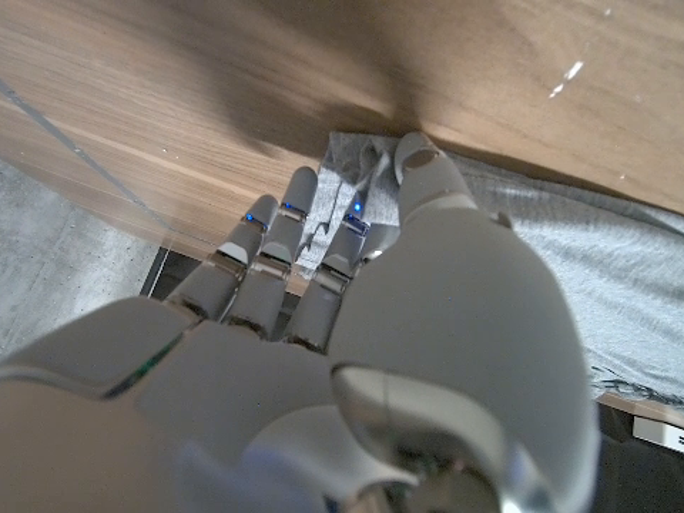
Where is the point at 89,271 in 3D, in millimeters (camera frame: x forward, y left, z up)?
(633, 534, -29)

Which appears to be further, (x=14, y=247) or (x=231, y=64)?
(x=14, y=247)

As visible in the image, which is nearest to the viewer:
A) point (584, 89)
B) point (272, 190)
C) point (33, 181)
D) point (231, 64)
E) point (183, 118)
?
point (584, 89)

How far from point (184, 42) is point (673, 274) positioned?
0.242 m

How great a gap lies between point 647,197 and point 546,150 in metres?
0.046

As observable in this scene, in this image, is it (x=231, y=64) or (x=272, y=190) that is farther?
(x=272, y=190)

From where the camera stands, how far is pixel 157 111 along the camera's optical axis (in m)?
0.183

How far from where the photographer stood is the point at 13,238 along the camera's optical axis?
1.502ft

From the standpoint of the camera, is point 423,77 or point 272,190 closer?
point 423,77

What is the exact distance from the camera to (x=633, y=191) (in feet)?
0.437

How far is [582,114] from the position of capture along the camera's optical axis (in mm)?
109

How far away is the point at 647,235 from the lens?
0.140 meters

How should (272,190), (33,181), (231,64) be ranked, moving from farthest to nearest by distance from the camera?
(33,181), (272,190), (231,64)

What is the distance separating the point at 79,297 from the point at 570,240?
817 millimetres

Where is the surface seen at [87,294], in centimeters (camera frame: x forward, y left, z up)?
(65.0, 55.2, -7.6)

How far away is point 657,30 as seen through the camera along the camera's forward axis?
0.083 metres

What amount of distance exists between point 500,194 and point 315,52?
0.302 feet

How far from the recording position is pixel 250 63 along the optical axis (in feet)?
0.421

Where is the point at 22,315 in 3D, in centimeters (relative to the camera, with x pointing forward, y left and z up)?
(51.0, 55.3, -9.5)

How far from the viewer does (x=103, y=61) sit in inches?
6.07

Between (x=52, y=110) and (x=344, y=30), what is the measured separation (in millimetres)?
249

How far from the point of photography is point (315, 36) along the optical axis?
0.109m

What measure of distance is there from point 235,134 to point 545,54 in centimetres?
14.7
